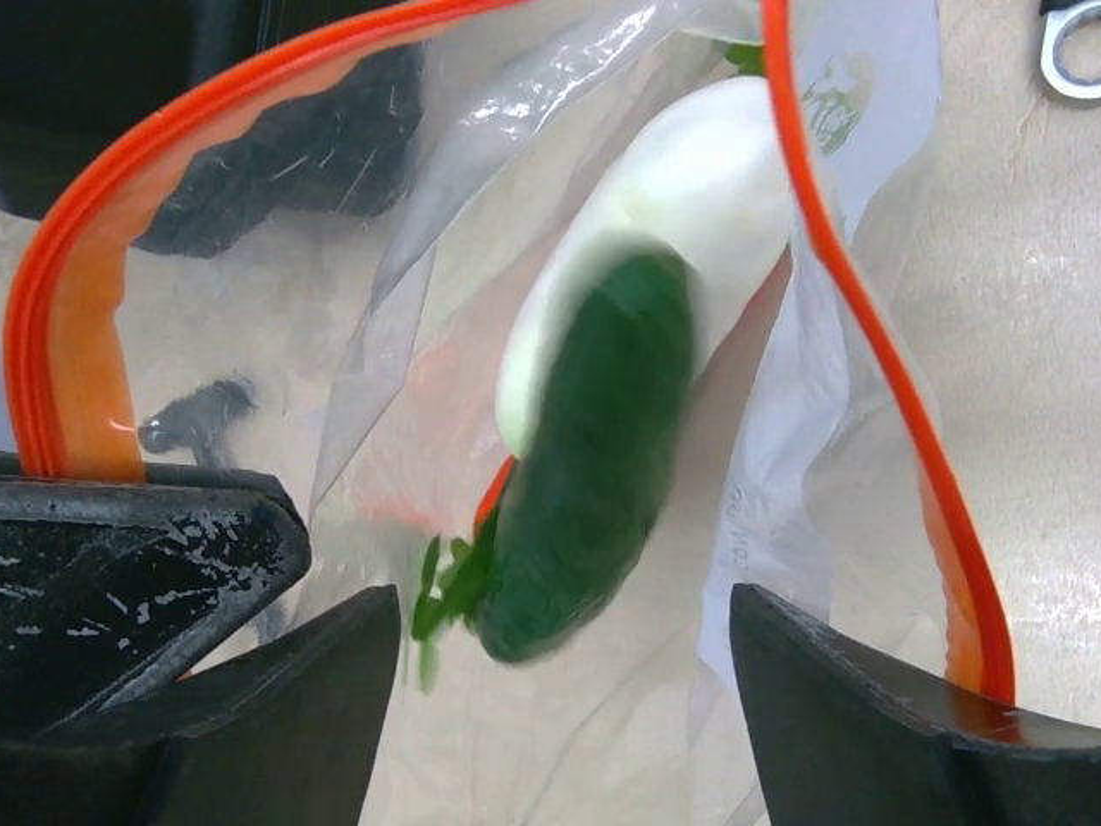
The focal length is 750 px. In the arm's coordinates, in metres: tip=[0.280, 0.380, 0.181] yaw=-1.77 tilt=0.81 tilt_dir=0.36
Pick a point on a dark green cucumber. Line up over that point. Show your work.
Dark green cucumber: pixel (589, 489)
Where the gripper would land: (767, 487)
Offset right in the picture ≈ -0.021 m
Offset up in the picture ≈ 0.013 m
Picture right, in the arm's axes = (cos(yaw), sin(yaw)) = (cos(-1.77), sin(-1.77)) = (-0.198, -0.980)
Picture up, in the arm's axes = (-sin(yaw), cos(yaw)) = (0.980, -0.198)
Move = offset right * picture right + offset up * picture up = -0.021 * (-0.198, -0.980) + 0.013 * (0.980, -0.198) = (0.017, 0.018) m
New position = tip + move = (0.280, 0.380) + (0.017, 0.018) = (0.297, 0.398) m
Distance to move = sqrt(0.017^2 + 0.018^2) = 0.025 m
Already lined up (within 0.02 m)? 0.025 >= 0.02, so no
